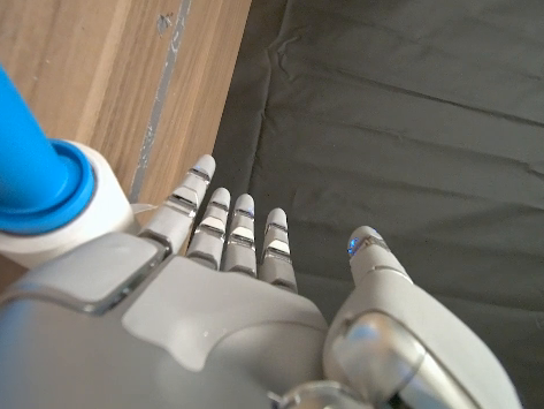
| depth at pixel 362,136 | 20.8 inches |
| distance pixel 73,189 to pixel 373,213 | 20.1 inches |
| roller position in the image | 1,148 |
